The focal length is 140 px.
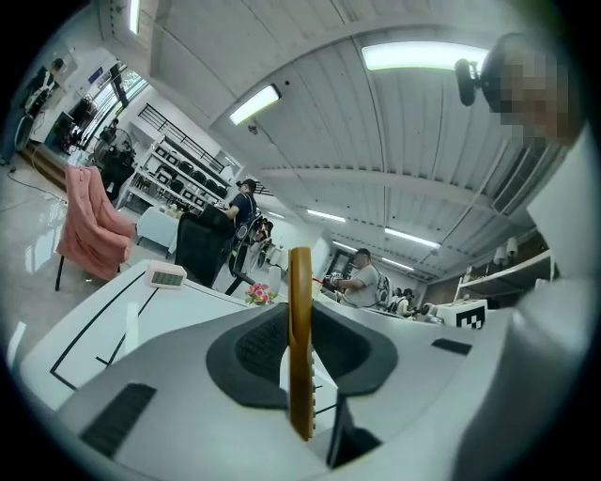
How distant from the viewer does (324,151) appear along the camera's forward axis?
2.30 m

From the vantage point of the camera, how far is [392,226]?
337.9 cm

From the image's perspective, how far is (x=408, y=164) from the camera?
162.4 cm

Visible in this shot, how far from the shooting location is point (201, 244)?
98.2 centimetres

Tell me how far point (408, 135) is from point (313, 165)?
190.6 cm

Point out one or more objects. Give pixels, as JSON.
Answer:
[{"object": "calculator", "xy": [166, 275]}]

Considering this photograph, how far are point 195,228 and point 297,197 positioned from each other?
13.086 ft

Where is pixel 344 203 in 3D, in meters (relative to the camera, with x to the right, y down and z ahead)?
(1.222, -0.888, 3.627)

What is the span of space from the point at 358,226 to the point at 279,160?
3157 millimetres

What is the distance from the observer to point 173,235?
1.84m

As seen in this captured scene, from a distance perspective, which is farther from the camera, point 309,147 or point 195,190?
point 195,190

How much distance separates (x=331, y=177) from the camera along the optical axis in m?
2.66

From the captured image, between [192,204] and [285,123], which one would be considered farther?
[192,204]

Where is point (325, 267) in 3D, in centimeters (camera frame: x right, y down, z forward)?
(106.8, 121.4, 546.5)

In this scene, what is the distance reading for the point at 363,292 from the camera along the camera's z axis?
1.53 meters

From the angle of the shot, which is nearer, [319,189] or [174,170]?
[174,170]

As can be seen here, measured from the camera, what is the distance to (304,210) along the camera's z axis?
5.14 meters

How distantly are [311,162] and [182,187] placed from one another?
275.8 cm
